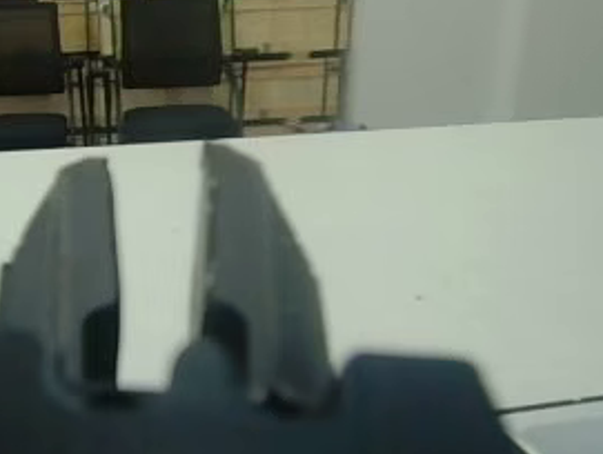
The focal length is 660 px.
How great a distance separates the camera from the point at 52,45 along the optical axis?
2488mm

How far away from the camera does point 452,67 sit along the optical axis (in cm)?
300.2

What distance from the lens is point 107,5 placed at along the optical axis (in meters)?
2.70

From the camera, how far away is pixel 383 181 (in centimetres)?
59.3

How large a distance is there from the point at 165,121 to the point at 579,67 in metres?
1.70

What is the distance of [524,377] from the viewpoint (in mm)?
312

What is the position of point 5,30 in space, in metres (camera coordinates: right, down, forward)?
(-1.153, -0.786, 2.416)

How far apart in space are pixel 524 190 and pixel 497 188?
0.02m

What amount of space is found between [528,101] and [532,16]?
1.127 ft

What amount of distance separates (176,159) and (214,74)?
7.343ft

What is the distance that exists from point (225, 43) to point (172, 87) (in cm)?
30.8

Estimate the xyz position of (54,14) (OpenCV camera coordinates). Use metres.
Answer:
(-0.963, -0.849, 2.459)

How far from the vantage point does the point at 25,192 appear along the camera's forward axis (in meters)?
0.55

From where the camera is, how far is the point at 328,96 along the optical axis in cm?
311.6

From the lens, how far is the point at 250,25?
2915mm

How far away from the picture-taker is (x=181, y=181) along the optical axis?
582 millimetres

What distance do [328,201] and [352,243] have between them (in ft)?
0.31

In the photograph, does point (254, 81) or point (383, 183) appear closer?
point (383, 183)

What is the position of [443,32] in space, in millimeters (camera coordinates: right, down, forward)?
(577, -815, 2943)
